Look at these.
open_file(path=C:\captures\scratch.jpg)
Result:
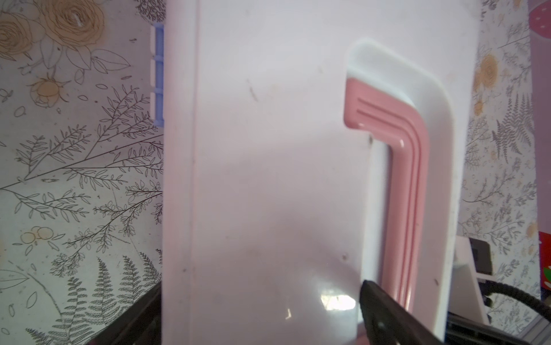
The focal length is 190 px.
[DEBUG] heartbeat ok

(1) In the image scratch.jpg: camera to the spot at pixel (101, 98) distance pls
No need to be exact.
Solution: 15 cm
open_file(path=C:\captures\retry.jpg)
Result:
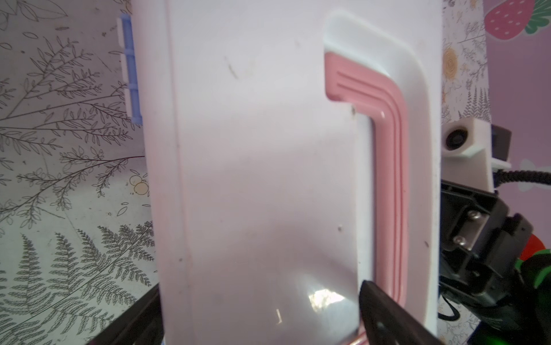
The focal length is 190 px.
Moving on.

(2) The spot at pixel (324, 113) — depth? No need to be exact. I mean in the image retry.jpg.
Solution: 8 cm
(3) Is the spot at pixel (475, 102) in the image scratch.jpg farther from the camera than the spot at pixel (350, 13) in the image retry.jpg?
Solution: yes
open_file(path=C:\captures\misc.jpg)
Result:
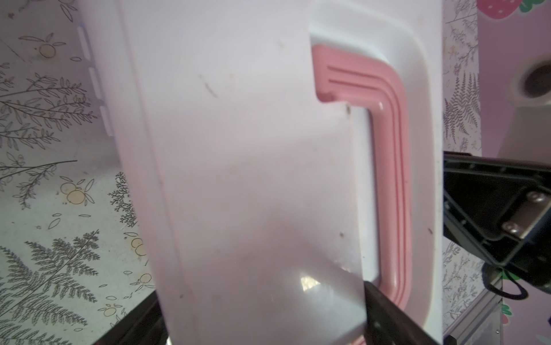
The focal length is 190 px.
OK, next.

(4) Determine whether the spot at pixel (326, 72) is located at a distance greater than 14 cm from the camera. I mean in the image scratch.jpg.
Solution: no
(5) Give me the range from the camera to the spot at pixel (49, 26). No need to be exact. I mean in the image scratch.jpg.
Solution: 14 cm
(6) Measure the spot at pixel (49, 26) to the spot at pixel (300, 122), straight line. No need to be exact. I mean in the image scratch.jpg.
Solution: 20 cm
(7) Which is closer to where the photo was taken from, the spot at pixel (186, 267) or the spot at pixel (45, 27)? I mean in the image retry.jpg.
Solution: the spot at pixel (186, 267)
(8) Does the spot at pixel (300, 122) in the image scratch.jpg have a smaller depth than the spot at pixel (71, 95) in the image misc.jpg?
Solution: yes
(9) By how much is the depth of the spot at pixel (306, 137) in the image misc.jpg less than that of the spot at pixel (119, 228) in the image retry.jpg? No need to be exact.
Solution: 9 cm
